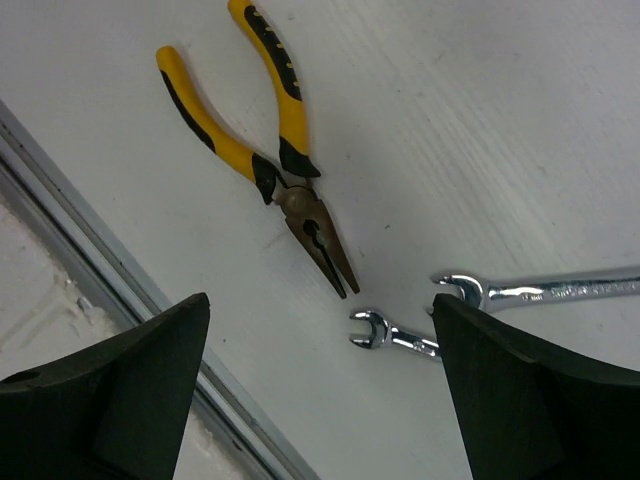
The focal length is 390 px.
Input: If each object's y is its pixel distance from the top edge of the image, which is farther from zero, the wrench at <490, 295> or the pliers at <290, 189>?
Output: the wrench
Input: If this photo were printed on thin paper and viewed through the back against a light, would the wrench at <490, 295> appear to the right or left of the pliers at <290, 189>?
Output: left
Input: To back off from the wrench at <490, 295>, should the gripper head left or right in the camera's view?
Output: left
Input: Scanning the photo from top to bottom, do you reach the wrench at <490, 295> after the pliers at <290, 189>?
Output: yes
